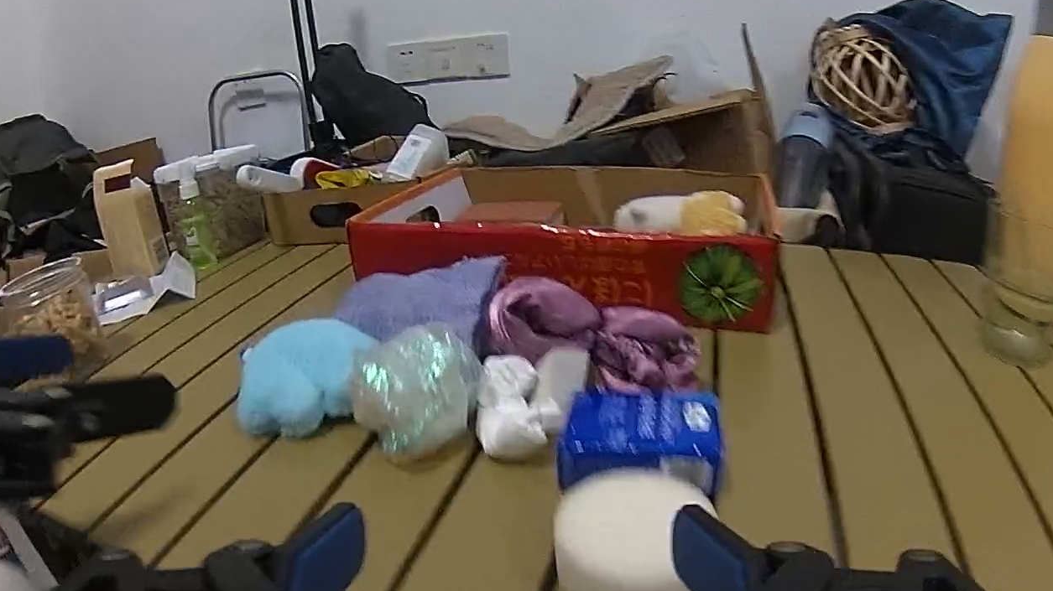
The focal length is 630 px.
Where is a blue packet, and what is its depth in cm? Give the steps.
Position in the image: (641, 433)
Edges: (559, 437), (723, 446)
Size in pixels = √((723 - 559)² + (446 - 437)²) = 164 px
Physical size ≈ 7.3 cm
Distance from the camera = focal length · physical size / size in pixels = 630 · 7.3 / 164 = 28.0 cm
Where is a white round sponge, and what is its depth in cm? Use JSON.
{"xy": [624, 546], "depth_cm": 20.6}
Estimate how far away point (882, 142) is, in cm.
82.5
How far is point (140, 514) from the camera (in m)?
0.277
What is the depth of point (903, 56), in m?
0.759
